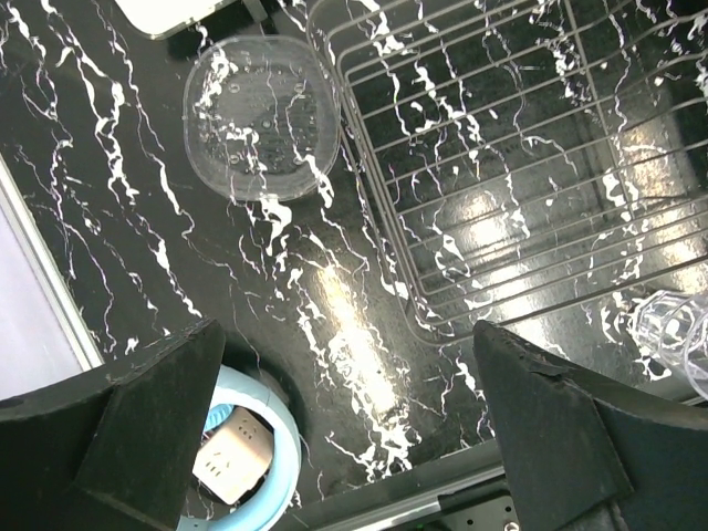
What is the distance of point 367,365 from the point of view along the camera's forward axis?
426mm

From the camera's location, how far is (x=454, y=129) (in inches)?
15.43

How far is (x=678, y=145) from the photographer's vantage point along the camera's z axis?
1.237 ft

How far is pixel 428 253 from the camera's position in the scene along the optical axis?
408 millimetres

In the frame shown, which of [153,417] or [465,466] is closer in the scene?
[153,417]

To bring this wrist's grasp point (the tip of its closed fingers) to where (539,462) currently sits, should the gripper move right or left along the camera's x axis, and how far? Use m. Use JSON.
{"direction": "right", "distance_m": 0.044}

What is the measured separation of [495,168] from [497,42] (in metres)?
0.110

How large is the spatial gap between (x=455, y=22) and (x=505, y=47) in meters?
0.049

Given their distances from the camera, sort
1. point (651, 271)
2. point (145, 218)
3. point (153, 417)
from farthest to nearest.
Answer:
point (145, 218) > point (651, 271) > point (153, 417)

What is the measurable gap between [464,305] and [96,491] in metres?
0.367

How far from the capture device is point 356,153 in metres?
0.402

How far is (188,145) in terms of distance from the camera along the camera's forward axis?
41.1 cm

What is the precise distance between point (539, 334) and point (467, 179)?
0.530ft

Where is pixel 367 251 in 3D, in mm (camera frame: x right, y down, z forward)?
(12, -17, 412)

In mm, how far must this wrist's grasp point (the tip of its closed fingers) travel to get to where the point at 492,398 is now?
51

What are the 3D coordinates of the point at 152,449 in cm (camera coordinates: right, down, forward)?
(-4.6, 4.0, 9.6)

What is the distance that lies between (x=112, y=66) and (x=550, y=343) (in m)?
0.497

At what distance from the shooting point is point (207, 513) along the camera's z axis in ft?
1.512

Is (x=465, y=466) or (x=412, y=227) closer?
(x=412, y=227)

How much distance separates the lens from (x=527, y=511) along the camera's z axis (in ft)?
0.342

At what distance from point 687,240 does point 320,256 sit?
33.7 centimetres

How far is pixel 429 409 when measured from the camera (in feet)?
1.399

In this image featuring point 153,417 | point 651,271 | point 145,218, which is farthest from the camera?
point 145,218

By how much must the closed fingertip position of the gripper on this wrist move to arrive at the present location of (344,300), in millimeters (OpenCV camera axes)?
(-9, 11, 271)

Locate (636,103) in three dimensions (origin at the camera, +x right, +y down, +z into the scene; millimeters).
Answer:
(248, -146, 376)

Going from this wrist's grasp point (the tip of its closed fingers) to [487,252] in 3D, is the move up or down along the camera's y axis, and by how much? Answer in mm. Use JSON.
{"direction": "up", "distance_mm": 35}
